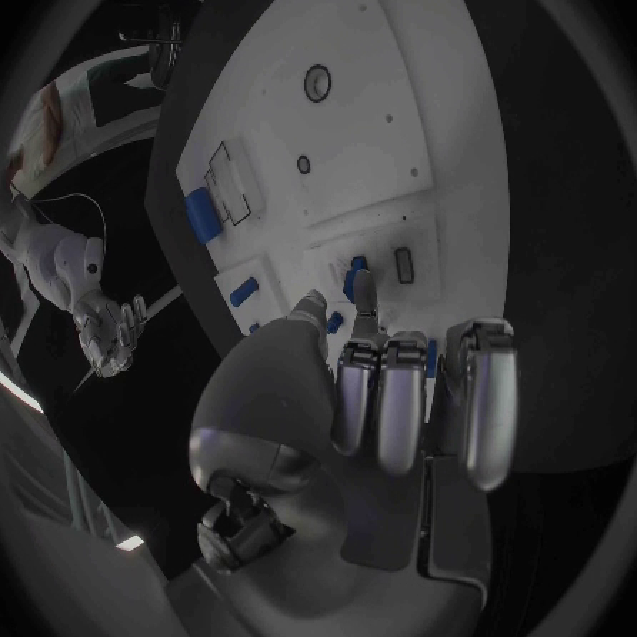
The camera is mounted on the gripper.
I'd like to know how much farther the surface at (232, 329) is than the surface at (353, 134) from where the camera is. Answer in cm. Return JSON.
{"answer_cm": 33.3}
distance from camera to the surface at (272, 157), in cm? Return JSON.
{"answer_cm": 15.1}
Estimate depth: the surface at (204, 283). Answer in cm. Return JSON.
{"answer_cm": 40.2}
camera distance: the surface at (167, 362) less than the surface at (237, 170)? Return JSON.
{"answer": false}
How far does the surface at (220, 163) lie from the point of view of this shot, in cm? Return JSON.
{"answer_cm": 16.0}
